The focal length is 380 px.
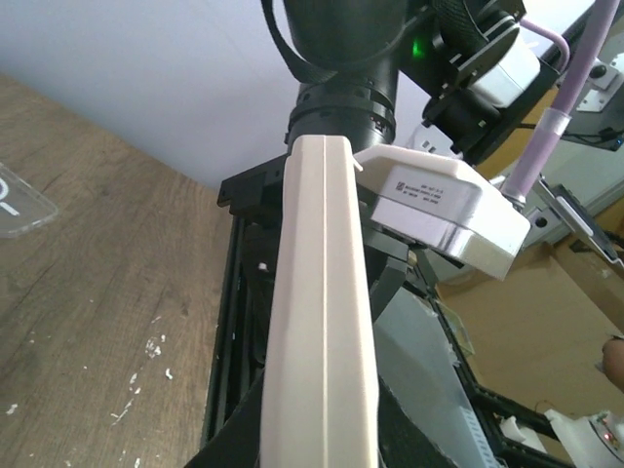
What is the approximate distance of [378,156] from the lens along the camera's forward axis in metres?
0.16

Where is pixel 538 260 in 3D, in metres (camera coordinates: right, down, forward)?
(1.880, 0.198, 3.199)

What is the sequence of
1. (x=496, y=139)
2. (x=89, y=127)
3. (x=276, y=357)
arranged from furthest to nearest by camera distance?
(x=89, y=127), (x=496, y=139), (x=276, y=357)

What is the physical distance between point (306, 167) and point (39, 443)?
331 millimetres

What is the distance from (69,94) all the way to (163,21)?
0.21 metres

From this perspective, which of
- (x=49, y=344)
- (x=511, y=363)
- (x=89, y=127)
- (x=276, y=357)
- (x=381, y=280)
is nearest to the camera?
(x=276, y=357)

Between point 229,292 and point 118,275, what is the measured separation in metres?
0.15

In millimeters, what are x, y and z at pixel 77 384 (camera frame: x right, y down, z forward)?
(-210, 129, 332)

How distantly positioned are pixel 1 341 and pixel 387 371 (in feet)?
1.73

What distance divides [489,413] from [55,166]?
877mm

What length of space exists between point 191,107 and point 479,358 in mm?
3024

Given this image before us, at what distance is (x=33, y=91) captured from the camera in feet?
1.94

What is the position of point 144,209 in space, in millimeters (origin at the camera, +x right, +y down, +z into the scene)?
(-251, -41, 558)

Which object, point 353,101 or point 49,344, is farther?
point 49,344

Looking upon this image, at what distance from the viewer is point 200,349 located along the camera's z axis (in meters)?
0.44

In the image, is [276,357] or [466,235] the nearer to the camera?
[276,357]

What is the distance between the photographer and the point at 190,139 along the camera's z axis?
28.35 inches

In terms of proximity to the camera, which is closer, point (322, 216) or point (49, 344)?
point (322, 216)

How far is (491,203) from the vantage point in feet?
0.41

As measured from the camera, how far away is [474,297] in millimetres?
3386

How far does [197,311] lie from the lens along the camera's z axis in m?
0.48

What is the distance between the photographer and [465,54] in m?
0.21

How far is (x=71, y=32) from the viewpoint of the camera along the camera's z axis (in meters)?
0.60
